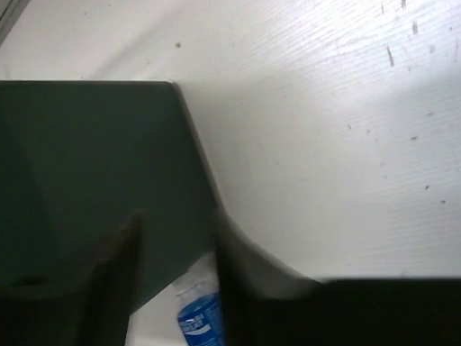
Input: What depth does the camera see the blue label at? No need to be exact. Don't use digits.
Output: forty-four centimetres
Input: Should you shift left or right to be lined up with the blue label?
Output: right
